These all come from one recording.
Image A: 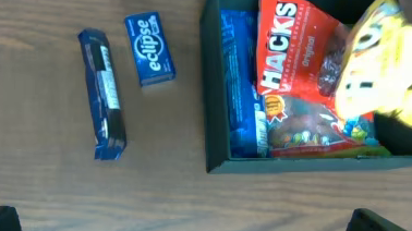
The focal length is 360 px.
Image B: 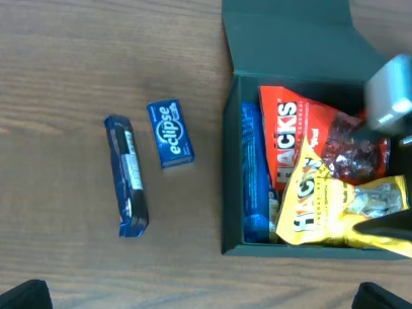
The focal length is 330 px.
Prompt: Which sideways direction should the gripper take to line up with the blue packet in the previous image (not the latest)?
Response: Left

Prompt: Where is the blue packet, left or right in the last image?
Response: Left

